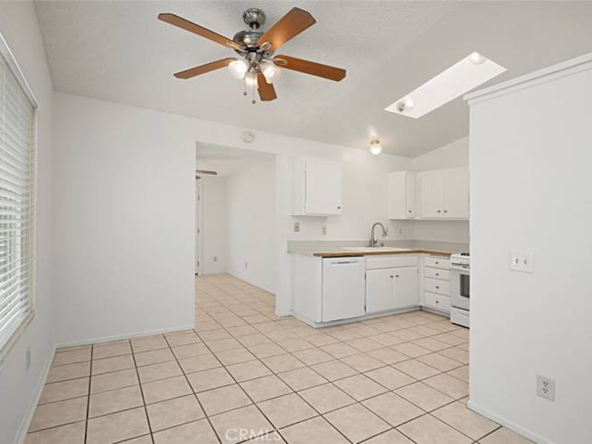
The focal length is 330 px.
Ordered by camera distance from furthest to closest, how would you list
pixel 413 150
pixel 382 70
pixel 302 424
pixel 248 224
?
1. pixel 248 224
2. pixel 413 150
3. pixel 382 70
4. pixel 302 424

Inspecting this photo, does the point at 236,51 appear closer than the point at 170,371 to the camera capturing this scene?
Yes

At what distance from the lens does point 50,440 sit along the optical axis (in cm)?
181

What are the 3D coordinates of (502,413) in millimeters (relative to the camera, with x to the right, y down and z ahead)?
(1268, 1174, 2016)

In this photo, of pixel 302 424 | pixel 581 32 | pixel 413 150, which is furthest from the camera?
pixel 413 150

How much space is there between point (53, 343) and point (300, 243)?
113 inches

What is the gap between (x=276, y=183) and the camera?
4.35 m

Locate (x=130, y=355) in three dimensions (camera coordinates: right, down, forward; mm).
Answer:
(-1523, 1226, 2981)

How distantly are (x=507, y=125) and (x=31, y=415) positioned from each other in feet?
11.2

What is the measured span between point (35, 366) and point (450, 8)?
388cm

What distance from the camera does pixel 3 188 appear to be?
1624 mm

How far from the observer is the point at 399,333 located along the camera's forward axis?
3.72 meters

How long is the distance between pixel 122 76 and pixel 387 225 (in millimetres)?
4128

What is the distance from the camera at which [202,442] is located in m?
1.81

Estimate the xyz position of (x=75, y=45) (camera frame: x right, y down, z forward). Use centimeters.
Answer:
(-172, -137, 253)

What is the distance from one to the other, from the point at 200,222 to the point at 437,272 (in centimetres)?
517

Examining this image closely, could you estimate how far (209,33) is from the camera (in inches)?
73.6

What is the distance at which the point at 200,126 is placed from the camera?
149 inches

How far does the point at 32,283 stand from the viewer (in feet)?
7.17

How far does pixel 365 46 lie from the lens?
2782 millimetres

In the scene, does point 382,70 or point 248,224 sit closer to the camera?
point 382,70

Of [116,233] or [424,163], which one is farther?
[424,163]

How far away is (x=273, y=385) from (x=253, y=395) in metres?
0.20
